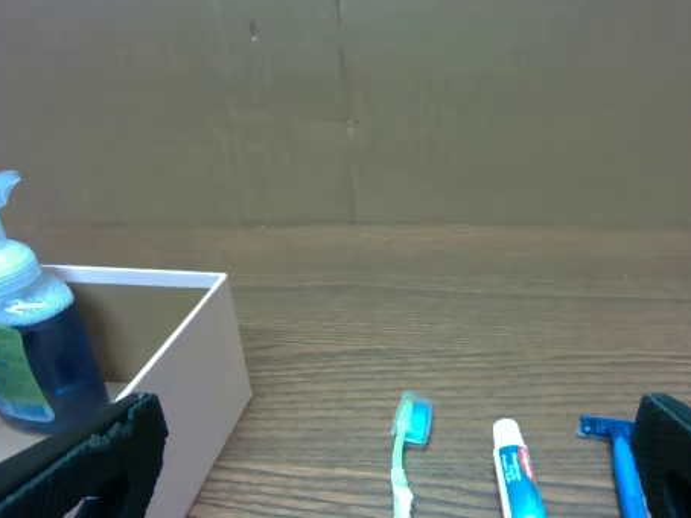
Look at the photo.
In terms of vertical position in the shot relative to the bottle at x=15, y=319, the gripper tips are further down.
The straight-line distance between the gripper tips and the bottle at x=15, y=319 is 300 millimeters.
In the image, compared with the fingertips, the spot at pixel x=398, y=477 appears lower.
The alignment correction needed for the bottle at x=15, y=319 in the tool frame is 226 millimeters to the left and 93 millimeters down.
